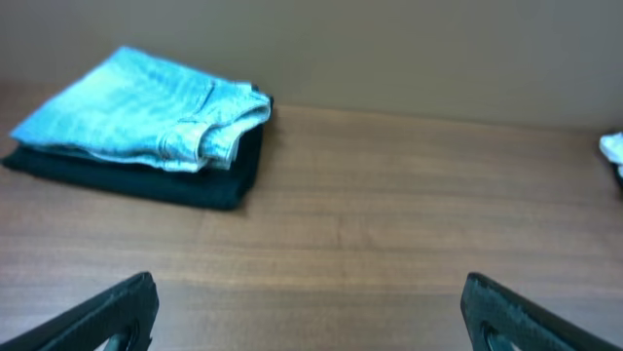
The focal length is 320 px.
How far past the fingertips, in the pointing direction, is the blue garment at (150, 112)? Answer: Around 34.4 centimetres to go.
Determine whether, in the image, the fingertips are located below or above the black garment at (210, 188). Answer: The fingertips appear below the black garment at (210, 188) in the image.
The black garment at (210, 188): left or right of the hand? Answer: Left for the black garment at (210, 188).
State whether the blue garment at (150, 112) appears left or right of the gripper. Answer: I'd say left.
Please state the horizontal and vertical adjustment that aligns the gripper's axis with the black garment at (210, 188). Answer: You'd move 12.1 centimetres left and 10.7 centimetres down.
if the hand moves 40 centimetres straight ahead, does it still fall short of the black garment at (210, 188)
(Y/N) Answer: N
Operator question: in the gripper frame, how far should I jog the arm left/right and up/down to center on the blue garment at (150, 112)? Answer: Move the gripper 21.7 centimetres left and 3.6 centimetres down.
